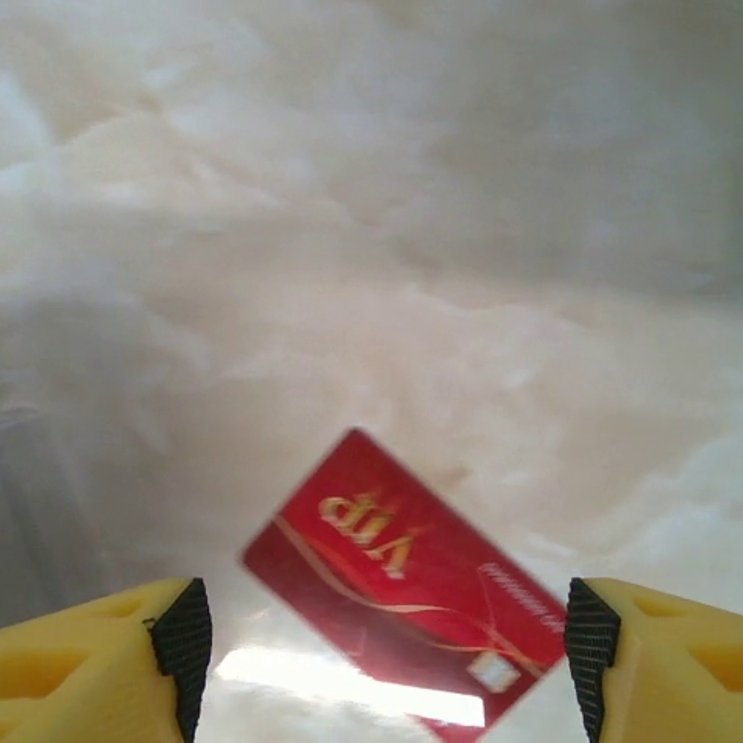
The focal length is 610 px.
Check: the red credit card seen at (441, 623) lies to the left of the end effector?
no
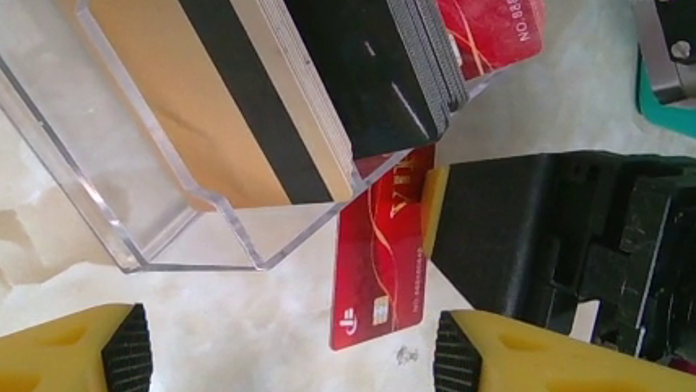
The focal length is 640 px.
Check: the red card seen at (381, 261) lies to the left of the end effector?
no
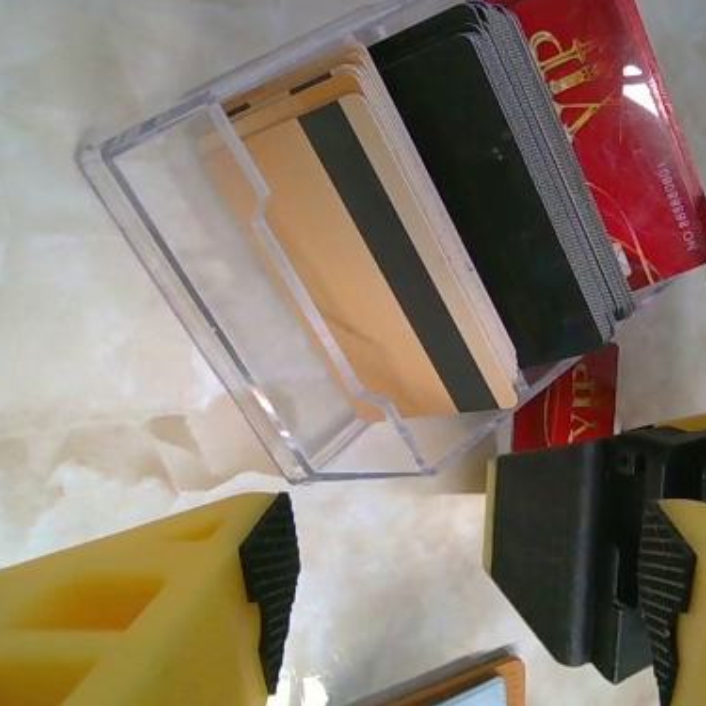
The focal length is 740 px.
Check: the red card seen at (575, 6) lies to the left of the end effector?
no
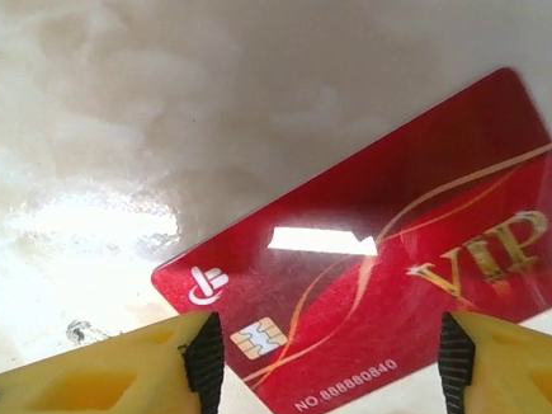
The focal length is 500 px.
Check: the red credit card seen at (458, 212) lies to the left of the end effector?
no
